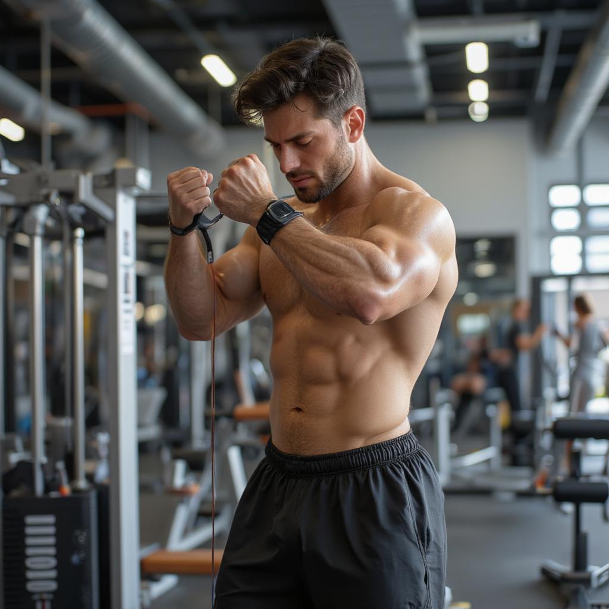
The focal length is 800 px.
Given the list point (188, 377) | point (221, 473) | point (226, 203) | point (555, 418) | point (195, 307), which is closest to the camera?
point (226, 203)

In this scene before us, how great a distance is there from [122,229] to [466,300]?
8335 millimetres

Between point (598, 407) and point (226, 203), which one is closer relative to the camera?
point (226, 203)

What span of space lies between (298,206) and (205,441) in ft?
13.2

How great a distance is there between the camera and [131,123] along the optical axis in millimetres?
9602

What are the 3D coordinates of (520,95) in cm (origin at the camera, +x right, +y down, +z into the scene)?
(261, -253, 966)

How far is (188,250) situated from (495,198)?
348 inches

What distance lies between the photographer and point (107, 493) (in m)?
2.81

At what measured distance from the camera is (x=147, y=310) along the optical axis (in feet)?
33.4

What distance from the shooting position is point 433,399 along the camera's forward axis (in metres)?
6.63

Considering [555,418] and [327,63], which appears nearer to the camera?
[327,63]

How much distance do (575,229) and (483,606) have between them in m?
7.43

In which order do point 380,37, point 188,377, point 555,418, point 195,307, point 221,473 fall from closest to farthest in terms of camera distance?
1. point 195,307
2. point 555,418
3. point 221,473
4. point 380,37
5. point 188,377

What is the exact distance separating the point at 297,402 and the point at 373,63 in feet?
20.8

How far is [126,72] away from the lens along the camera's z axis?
642cm

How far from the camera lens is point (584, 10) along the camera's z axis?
725cm

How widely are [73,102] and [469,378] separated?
5250 millimetres

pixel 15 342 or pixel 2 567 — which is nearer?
pixel 2 567

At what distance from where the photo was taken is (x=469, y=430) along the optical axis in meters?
10.0

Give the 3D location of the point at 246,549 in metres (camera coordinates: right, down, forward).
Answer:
(-0.11, 0.47, 1.52)

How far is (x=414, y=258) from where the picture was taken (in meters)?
1.35

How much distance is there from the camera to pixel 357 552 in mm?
1399

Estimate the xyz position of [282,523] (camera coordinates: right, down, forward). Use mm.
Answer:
(-41, 402, 1466)
